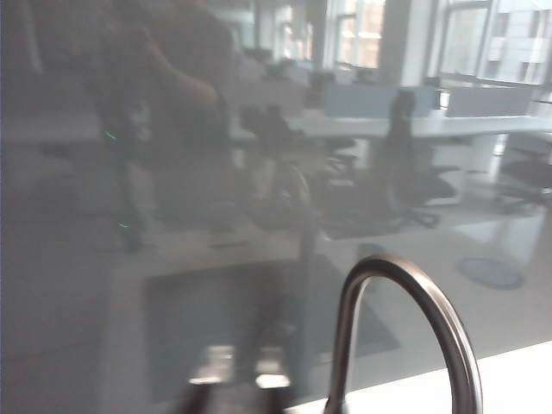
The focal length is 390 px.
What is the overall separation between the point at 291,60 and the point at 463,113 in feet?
0.81

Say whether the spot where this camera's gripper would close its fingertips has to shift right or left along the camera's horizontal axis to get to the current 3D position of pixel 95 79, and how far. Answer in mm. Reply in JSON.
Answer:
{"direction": "left", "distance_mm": 164}

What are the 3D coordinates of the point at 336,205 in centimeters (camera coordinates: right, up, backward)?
(6.9, 0.3, -50.4)

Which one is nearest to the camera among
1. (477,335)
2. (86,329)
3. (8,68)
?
(8,68)

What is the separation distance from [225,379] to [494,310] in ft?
1.57

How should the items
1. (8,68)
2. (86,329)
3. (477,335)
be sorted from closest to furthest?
(8,68) → (86,329) → (477,335)

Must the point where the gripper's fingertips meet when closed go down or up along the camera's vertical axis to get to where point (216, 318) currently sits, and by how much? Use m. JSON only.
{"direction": "down", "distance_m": 0.108}

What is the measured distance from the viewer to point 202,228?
45.8 cm

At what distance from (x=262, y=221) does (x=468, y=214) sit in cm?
32.1

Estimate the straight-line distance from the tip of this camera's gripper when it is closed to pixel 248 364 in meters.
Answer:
0.51

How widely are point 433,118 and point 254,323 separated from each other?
0.36 m

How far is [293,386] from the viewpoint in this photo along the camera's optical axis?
610 mm

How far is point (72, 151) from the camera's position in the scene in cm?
38.2

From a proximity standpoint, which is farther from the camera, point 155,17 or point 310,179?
point 310,179

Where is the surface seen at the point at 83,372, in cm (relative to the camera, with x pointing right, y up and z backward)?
(-24.7, -20.3, -48.5)

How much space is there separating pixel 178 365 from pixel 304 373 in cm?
19.5

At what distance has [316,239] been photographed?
0.52 metres

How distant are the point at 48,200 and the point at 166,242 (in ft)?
0.41

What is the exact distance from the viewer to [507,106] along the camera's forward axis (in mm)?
523

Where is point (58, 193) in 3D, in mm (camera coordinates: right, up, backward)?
(-225, 14, -393)

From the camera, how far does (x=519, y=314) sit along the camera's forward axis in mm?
721

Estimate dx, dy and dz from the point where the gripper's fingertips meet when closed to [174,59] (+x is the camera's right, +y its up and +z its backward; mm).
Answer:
(-95, 180, -281)

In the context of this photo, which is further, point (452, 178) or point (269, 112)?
point (452, 178)

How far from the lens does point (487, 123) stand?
20.67 inches

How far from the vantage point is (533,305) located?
72.4 cm

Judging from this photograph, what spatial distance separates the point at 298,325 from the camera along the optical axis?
56.6 cm

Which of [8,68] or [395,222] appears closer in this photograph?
[8,68]
